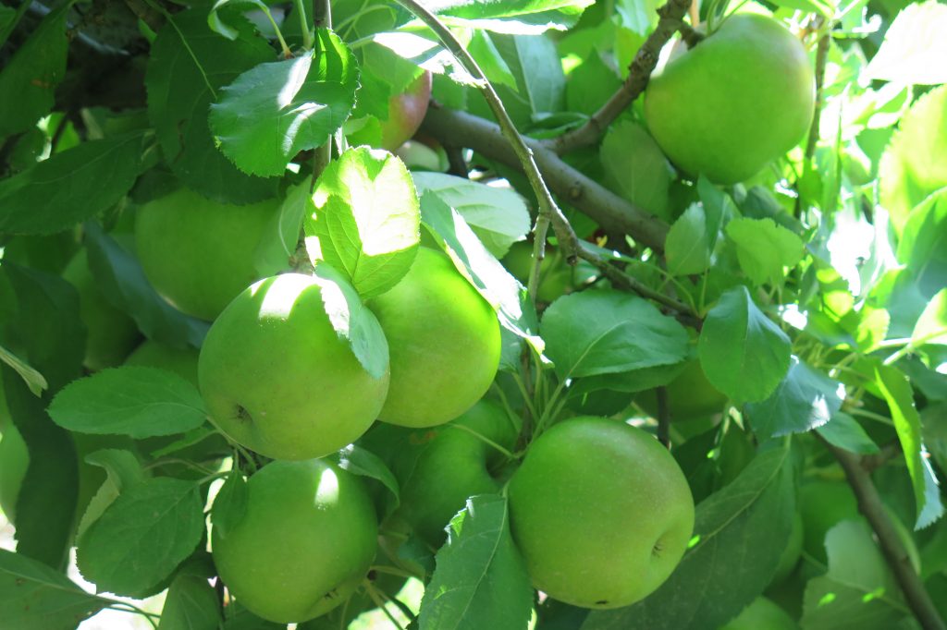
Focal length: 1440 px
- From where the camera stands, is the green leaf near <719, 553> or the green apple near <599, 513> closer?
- The green apple.
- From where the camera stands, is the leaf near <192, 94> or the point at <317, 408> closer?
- The point at <317, 408>.
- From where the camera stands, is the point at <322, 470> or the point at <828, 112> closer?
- The point at <322, 470>.
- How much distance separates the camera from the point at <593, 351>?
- 0.562m.
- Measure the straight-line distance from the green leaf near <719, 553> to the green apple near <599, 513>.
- 0.108m.
